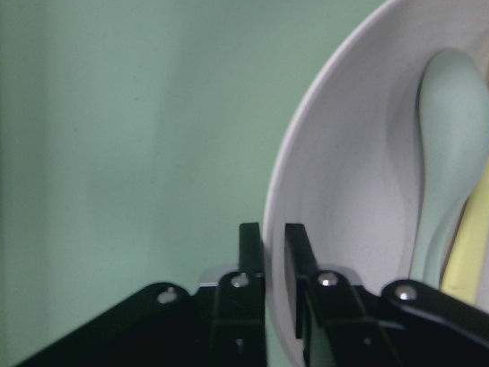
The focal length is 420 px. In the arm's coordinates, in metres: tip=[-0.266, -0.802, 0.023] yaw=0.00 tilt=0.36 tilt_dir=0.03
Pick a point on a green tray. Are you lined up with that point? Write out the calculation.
Green tray: pixel (142, 68)
Where the gripper would land: (254, 231)
Offset right in the image ~ -0.042 m
Offset up in the image ~ 0.070 m
Image right, in the arm's axes = (cos(yaw), sin(yaw)) = (cos(0.00), sin(0.00)) = (1.000, 0.000)
Image up, in the arm's axes = (-sin(yaw), cos(yaw)) = (0.000, 1.000)
Move = offset right * image right + offset up * image up = -0.042 * (1.000, 0.000) + 0.070 * (0.000, 1.000) = (-0.042, 0.070) m
Goal = tip + move = (-0.266, -0.802) + (-0.042, 0.070) = (-0.308, -0.732) m
Distance to move = sqrt((-0.042)**2 + 0.070**2) = 0.082 m
Lined up (within 0.02 m)? 0.082 >= 0.02, so no
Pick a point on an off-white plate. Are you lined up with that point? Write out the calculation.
Off-white plate: pixel (347, 179)
Where the gripper would land: (254, 231)
Offset right in the image ~ 0.044 m
Offset up in the image ~ 0.020 m
Image right, in the arm's axes = (cos(yaw), sin(yaw)) = (cos(0.00), sin(0.00)) = (1.000, 0.000)
Image up, in the arm's axes = (-sin(yaw), cos(yaw)) = (0.000, 1.000)
Move = offset right * image right + offset up * image up = 0.044 * (1.000, 0.000) + 0.020 * (0.000, 1.000) = (0.044, 0.020) m
Goal = tip + move = (-0.266, -0.802) + (0.044, 0.020) = (-0.222, -0.782) m
Distance to move = sqrt(0.044**2 + 0.020**2) = 0.048 m
Lined up (within 0.02 m)? 0.048 >= 0.02, so no
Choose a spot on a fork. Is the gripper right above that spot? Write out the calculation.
Fork: pixel (461, 279)
Where the gripper would land: (254, 231)
Offset right in the image ~ 0.103 m
Offset up in the image ~ -0.035 m
Image right, in the arm's axes = (cos(yaw), sin(yaw)) = (cos(0.00), sin(0.00)) = (1.000, 0.000)
Image up, in the arm's axes = (-sin(yaw), cos(yaw)) = (0.000, 1.000)
Move = offset right * image right + offset up * image up = 0.103 * (1.000, 0.000) + (-0.035) * (0.000, 1.000) = (0.103, -0.035) m
Goal = tip + move = (-0.266, -0.802) + (0.103, -0.035) = (-0.163, -0.837) m
Distance to move = sqrt(0.103**2 + (-0.035)**2) = 0.109 m
Lined up (within 0.02 m)? 0.109 >= 0.02, so no
